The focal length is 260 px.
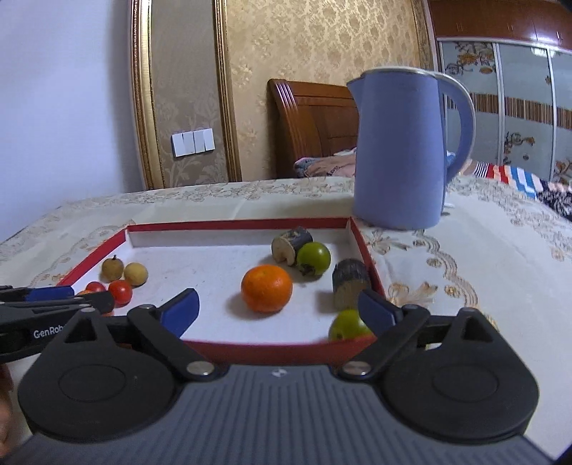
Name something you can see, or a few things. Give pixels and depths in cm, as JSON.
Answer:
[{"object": "green fruit", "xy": [313, 258], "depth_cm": 25.3}]

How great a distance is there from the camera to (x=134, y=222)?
0.448 meters

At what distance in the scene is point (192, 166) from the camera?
101.0cm

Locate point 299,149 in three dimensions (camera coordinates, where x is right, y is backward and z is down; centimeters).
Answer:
(9.7, -119.6, -35.6)

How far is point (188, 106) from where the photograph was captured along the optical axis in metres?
0.925

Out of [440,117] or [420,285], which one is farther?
[440,117]

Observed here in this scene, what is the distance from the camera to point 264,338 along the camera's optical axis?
0.195 meters

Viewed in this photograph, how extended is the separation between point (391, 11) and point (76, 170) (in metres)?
2.591

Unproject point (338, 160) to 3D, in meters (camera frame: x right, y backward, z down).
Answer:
(0.269, -1.168, -0.300)

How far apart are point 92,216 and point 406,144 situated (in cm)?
65.6

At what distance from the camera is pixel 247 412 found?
0.043 metres

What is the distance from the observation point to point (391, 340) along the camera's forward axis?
0.067 m

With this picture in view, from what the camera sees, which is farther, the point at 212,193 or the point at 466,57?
the point at 466,57

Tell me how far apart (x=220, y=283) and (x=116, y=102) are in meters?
0.952

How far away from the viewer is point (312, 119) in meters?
1.262

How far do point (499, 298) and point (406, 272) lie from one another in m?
0.110

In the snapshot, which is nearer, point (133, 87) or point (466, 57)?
point (133, 87)

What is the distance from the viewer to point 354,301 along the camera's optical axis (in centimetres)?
20.7
